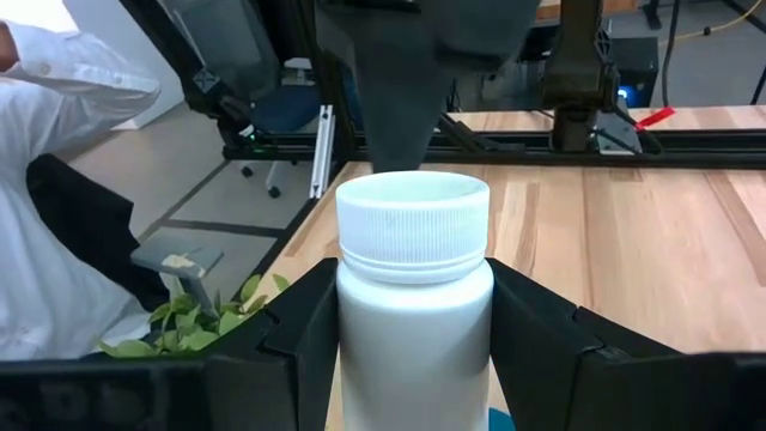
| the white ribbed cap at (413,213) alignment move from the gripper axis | 4 mm left and 30 mm up |
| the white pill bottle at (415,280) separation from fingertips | 33 mm |
